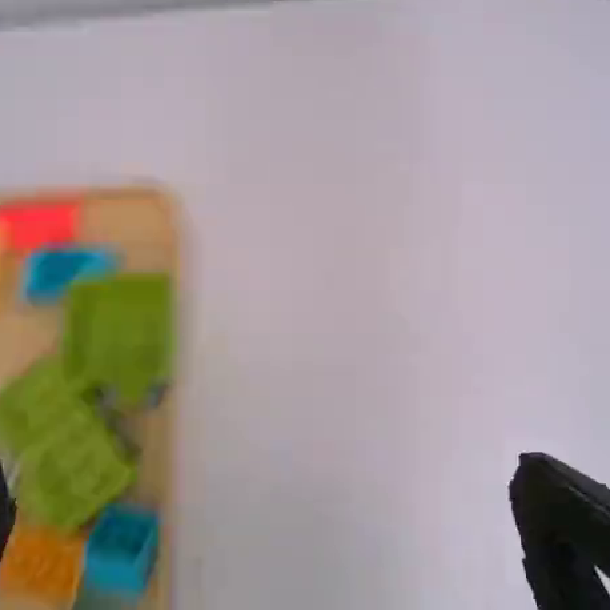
Input: Looking at this image, would you say the blue block at (123,552) sits to the right of the gripper?
Output: nope
Input: Right or left — which way should the gripper go to line up with the orange block at (39,562)?
Output: left
